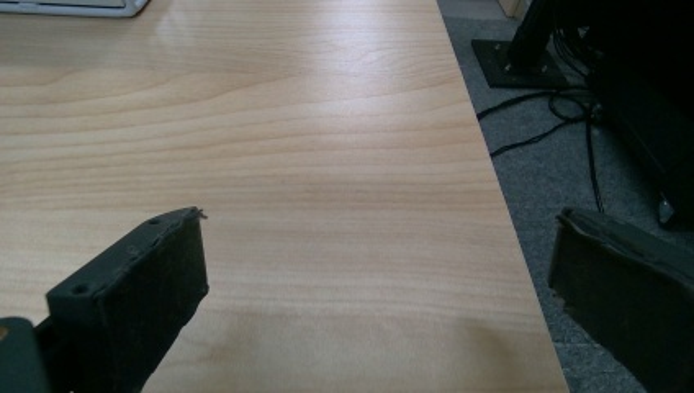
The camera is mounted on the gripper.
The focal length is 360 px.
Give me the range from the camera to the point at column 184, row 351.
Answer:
roughly 102 millimetres
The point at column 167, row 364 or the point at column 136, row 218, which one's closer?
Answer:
the point at column 167, row 364
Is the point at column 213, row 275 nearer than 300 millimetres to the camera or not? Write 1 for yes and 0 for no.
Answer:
1
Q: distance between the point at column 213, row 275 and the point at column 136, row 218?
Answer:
roughly 38 millimetres
